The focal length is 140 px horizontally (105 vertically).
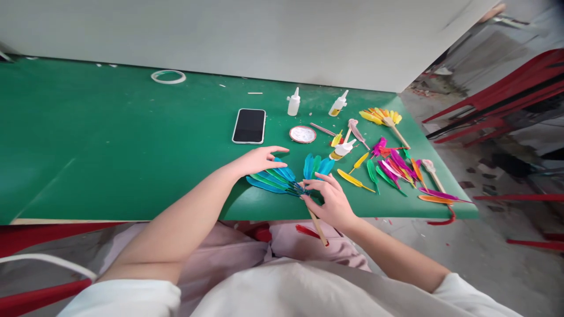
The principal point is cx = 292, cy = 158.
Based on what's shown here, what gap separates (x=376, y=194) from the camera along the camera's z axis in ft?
1.036

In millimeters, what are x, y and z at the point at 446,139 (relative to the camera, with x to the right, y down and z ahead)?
(1736, -290, 1558)

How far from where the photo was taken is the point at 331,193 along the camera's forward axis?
0.235 m

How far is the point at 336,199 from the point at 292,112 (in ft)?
1.106

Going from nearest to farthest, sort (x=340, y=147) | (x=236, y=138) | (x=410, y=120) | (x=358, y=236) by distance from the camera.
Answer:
(x=358, y=236), (x=340, y=147), (x=236, y=138), (x=410, y=120)

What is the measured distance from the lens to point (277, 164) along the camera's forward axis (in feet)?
0.965

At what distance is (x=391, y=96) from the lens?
54.9 cm

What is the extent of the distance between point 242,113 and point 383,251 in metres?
0.501

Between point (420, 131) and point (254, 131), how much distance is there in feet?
1.785

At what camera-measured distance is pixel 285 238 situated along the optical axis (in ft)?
1.070

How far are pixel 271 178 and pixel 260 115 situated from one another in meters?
0.242

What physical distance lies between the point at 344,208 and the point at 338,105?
1.195 feet

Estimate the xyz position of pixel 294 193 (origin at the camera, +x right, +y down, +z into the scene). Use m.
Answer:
(0.004, 0.097, 0.292)

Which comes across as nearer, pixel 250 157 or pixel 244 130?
pixel 250 157

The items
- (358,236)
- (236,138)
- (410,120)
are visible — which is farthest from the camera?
(410,120)

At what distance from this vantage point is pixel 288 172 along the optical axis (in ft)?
1.006

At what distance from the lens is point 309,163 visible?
320 mm

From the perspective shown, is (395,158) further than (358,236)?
Yes

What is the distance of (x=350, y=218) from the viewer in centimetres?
23.6

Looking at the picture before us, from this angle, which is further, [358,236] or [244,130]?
[244,130]

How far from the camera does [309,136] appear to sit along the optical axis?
15.07 inches

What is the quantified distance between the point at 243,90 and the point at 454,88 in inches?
115.53

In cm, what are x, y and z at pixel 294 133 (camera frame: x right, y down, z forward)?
(0.5, -9.4, 38.1)
